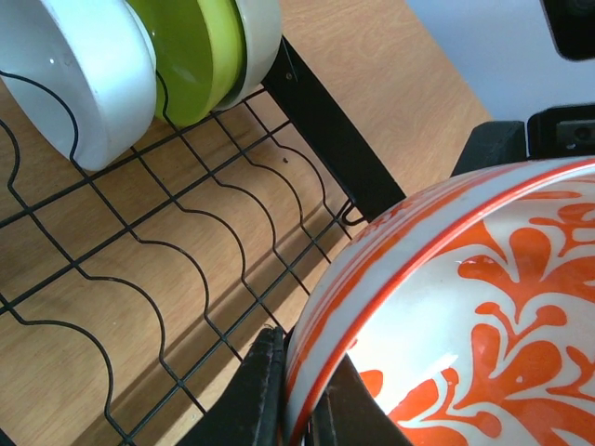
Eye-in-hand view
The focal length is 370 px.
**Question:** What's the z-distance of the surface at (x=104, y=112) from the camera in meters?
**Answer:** 0.17 m

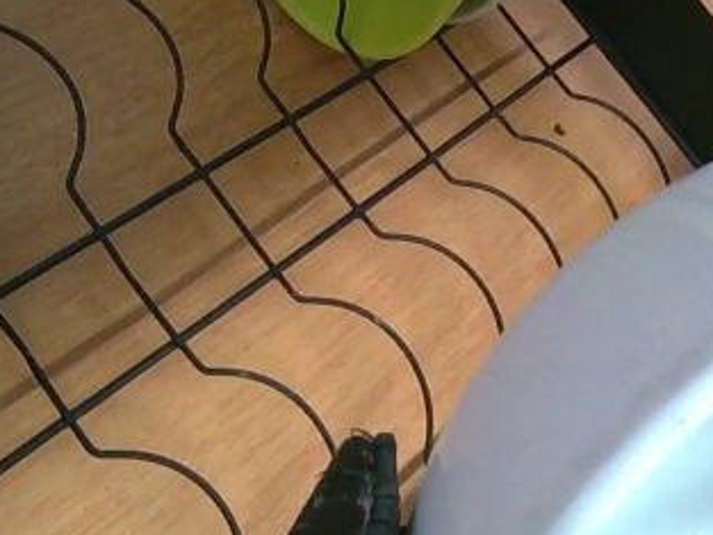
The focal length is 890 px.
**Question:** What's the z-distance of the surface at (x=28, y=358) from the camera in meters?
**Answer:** 0.26 m

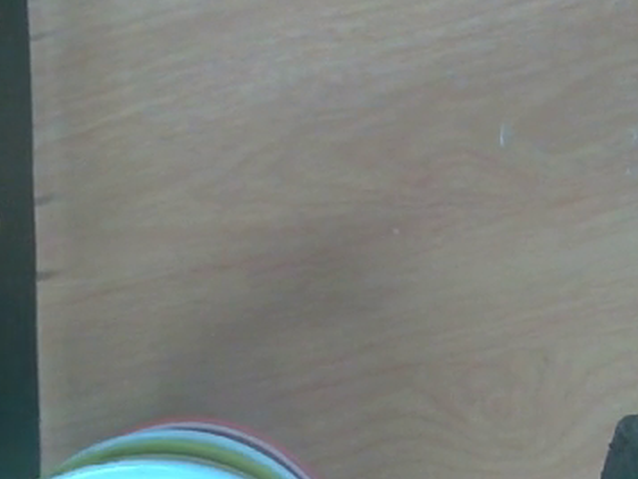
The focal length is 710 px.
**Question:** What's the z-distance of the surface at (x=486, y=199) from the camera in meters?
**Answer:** 0.30 m

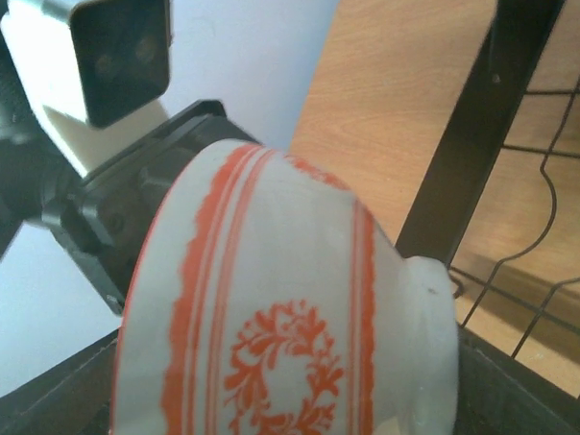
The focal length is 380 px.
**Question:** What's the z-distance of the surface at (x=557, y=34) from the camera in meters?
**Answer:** 0.27 m

